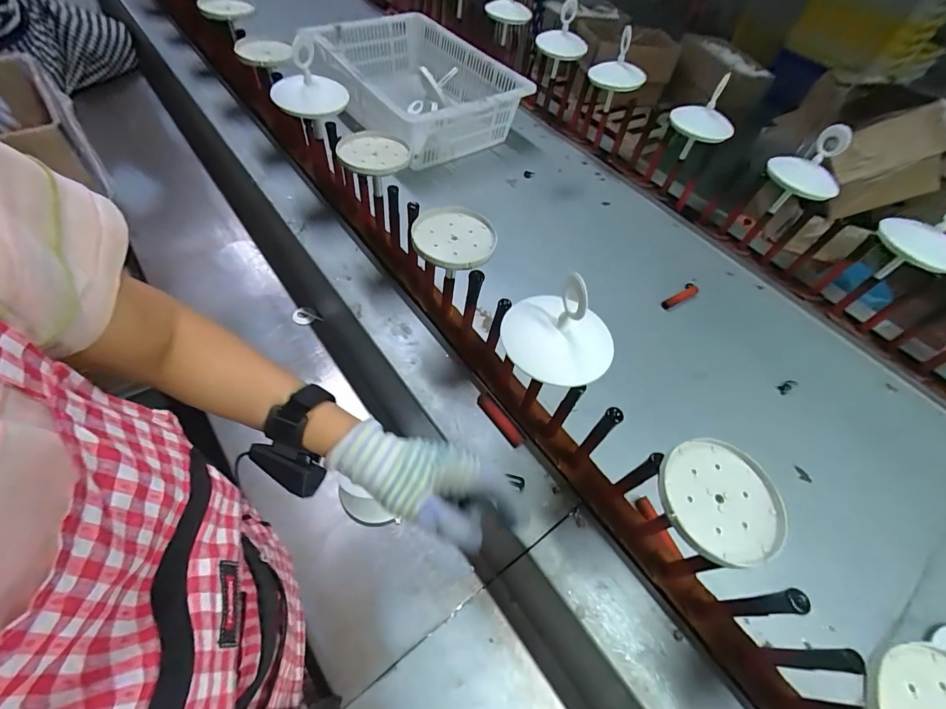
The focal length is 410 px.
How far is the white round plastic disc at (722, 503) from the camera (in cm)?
37.4
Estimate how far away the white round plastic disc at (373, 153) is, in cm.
63.4
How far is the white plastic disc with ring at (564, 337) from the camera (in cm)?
42.1
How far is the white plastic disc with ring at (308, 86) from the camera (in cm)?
66.3
